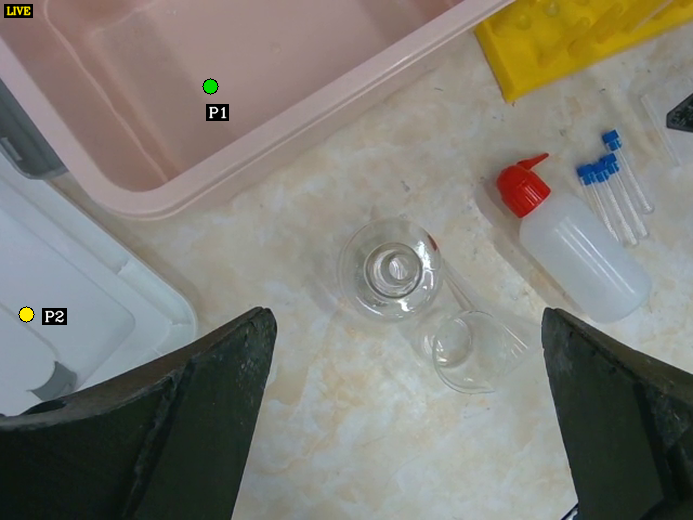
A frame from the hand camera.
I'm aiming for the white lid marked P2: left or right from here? Left
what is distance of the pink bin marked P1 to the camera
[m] Approximately 0.370m
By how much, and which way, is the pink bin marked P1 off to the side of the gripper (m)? Left 0.156m
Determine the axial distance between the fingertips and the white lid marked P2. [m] Approximately 0.106m
